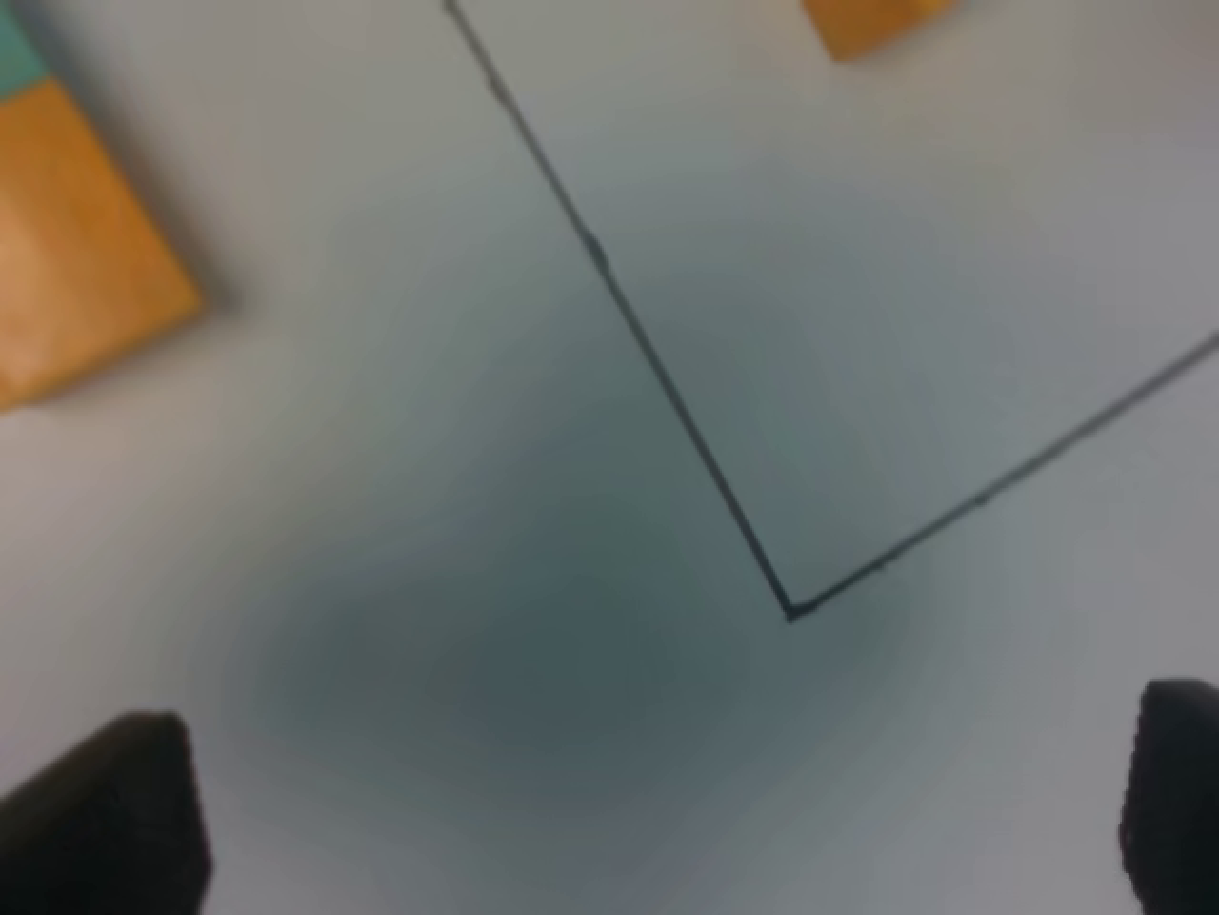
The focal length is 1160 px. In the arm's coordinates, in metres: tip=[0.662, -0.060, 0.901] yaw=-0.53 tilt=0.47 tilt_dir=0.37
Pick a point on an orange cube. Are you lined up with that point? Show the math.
Orange cube: at (75, 239)
Spot straight below the gripper: (415, 580)
Error right in the picture ≈ -0.061 m
Error up in the picture ≈ 0.062 m
Picture right, in the arm's axes = (cos(yaw), sin(yaw)) = (cos(-0.53), sin(-0.53)) = (0.863, -0.506)
Picture up, in the arm's axes = (-sin(yaw), cos(yaw)) = (0.506, 0.863)
Move = error right × picture right + error up × picture up = -0.061 × (0.863, -0.506) + 0.062 × (0.506, 0.863) = (-0.021, 0.084) m
Goal = tip + move = (0.662, -0.060) + (-0.021, 0.084) = (0.641, 0.024) m
Length of the move = √((-0.021)² + 0.084²) = 0.087 m
Lined up (within 0.02 m)? 0.087 ≥ 0.02, so no
